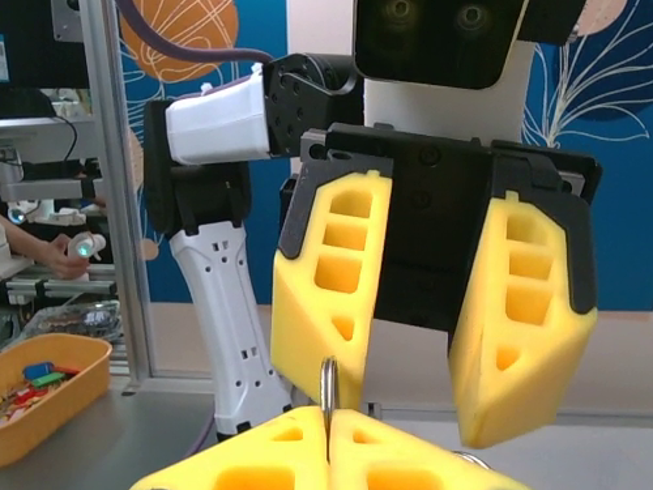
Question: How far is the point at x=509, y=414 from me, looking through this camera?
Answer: 10.8 cm, roughly.

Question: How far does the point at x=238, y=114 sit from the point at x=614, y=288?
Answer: Somewhere around 64.6 cm.

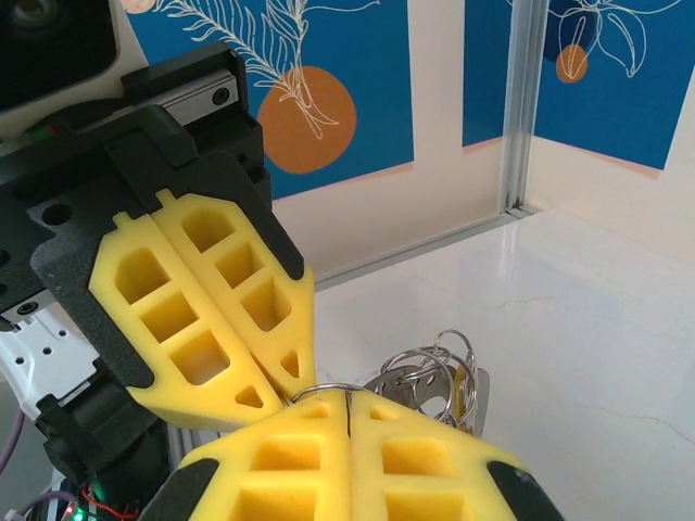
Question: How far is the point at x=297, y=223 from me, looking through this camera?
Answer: 73.3 cm, roughly.

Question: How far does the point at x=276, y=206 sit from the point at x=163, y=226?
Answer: Somewhere around 61.0 cm.

